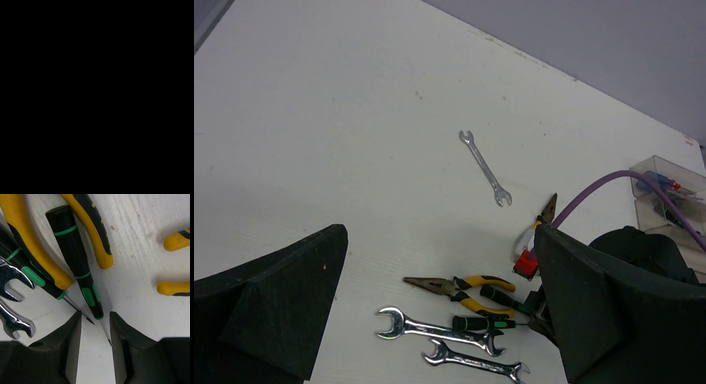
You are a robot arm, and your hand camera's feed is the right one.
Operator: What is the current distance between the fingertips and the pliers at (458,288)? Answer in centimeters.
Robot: Approx. 29.6 cm
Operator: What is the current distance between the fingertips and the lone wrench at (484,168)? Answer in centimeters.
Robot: Approx. 38.8 cm
